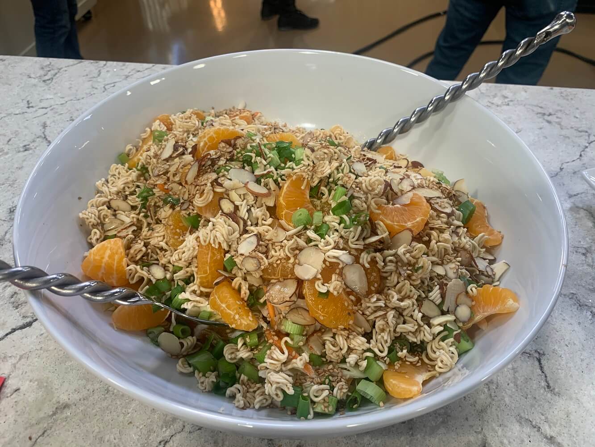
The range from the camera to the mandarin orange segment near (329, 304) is 32.2 cm.
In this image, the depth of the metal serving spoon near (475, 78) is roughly 42.6 cm.
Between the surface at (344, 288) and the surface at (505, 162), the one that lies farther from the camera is the surface at (505, 162).
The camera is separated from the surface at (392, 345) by 32.5 cm.
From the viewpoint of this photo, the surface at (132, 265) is 34.7 cm away.
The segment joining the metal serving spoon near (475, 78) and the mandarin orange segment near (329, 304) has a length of 23.0 cm.
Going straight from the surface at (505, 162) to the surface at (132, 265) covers 27.1 cm.
